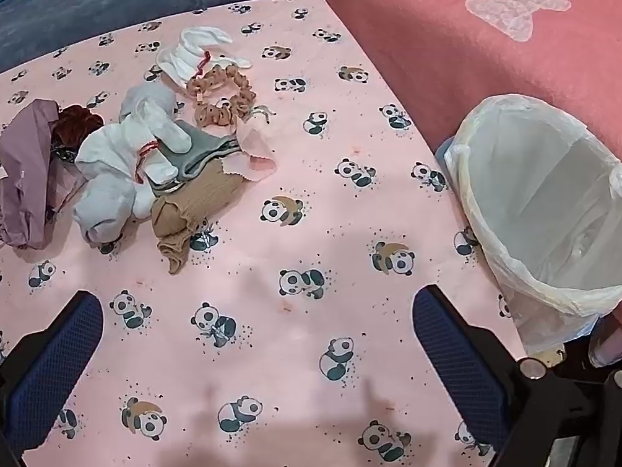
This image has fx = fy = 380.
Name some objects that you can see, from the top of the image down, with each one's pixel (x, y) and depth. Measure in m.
- white cloth glove: [181, 62], 0.437 m
- tan scrunchie: [239, 105], 0.387 m
- green-gray cloth: [205, 147], 0.367 m
- pink cloth: [255, 160], 0.333 m
- tan scrunchie: [176, 217], 0.297 m

